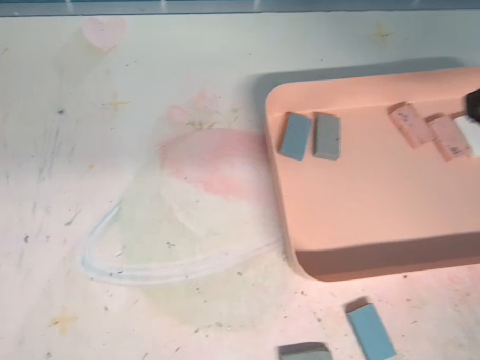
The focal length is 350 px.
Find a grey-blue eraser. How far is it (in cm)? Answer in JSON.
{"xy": [299, 125], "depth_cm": 38.2}
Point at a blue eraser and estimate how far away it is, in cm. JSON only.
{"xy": [369, 329], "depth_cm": 32.1}
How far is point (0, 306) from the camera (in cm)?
32.7
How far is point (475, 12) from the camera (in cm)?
44.7
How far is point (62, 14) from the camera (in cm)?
43.9
